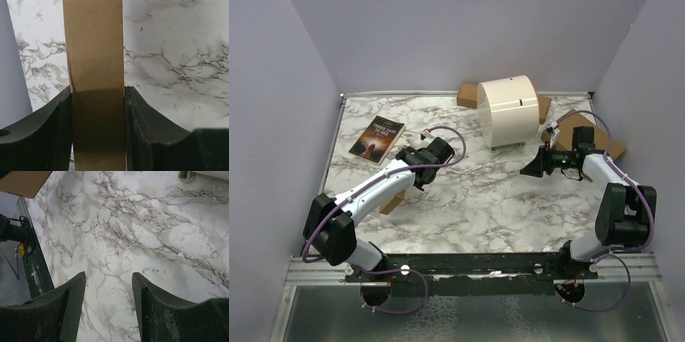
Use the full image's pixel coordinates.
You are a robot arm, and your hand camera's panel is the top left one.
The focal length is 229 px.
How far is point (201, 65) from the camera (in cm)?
24.7
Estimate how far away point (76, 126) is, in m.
0.13
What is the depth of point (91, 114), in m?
0.13
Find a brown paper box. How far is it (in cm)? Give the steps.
Position in the image: (92, 7)
Opposite edges: (67, 60), (123, 58)
Apparent size = √((123 - 67)² + (60 - 58)²) = 56 px
Physical size ≈ 3.1 cm
Distance = focal length · physical size / apparent size = 229 · 3.1 / 56 = 12.7 cm
